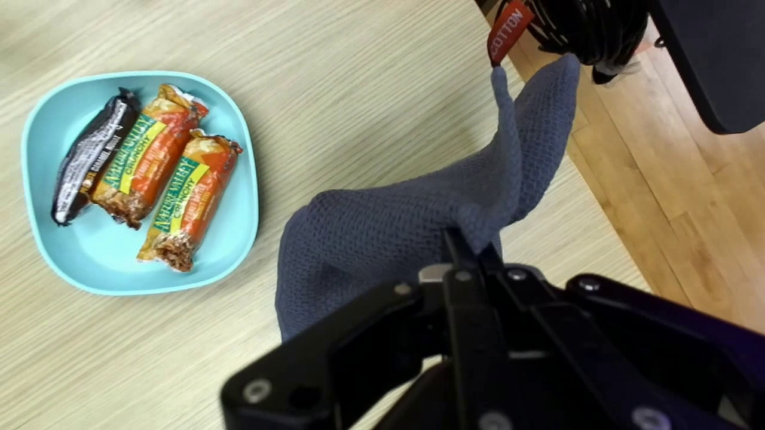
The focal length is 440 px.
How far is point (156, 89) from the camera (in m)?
0.384
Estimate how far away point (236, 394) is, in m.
0.083
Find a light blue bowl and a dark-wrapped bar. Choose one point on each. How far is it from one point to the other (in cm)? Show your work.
Light blue bowl: pixel (108, 266), depth ≈ 39.3 cm
Dark-wrapped bar: pixel (93, 159), depth ≈ 36.6 cm
Gap in the image plane ≈ 9.4 cm
Depth gap = 39.3 − 36.6 = 2.7 cm
Straight-line distance = √(gap in the image plane² + depth gap²) = √(9.4² + 2.7²) = 9.8 cm
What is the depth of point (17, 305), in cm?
39.6
